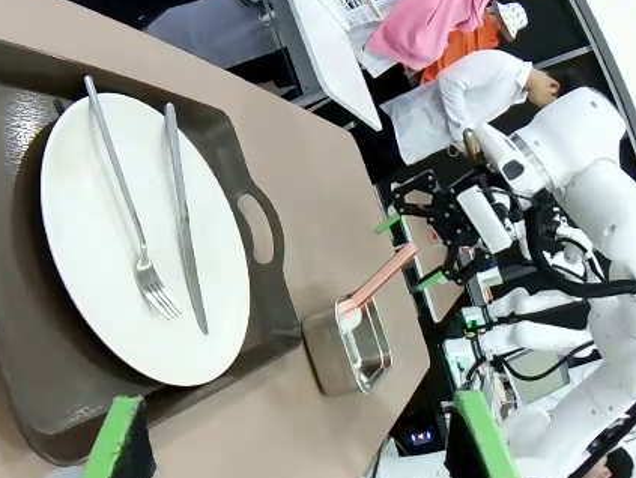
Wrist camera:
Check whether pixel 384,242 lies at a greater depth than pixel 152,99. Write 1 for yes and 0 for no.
1
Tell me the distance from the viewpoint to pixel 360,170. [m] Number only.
1.24
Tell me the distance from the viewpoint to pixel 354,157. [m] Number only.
1.24
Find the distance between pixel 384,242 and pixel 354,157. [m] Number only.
0.21
